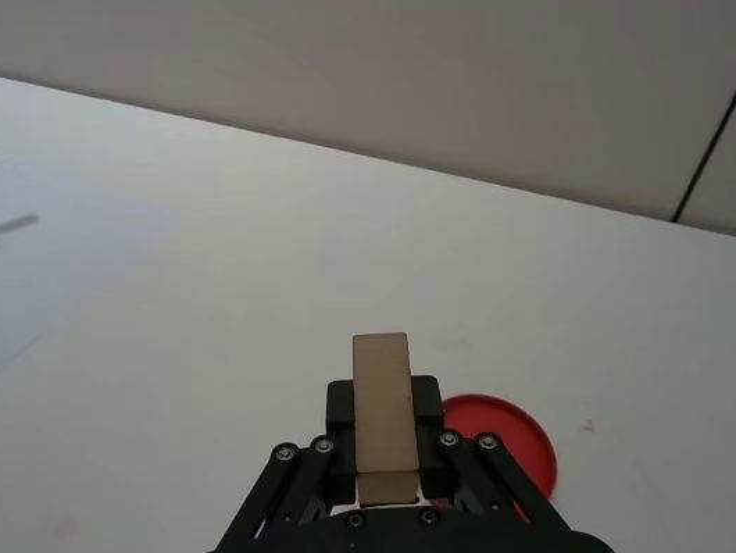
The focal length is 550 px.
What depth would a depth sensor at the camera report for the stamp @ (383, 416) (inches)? 6.2
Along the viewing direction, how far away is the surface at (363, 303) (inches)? 13.2
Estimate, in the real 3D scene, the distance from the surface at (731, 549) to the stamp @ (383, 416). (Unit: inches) 7.3
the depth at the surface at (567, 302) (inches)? 13.8
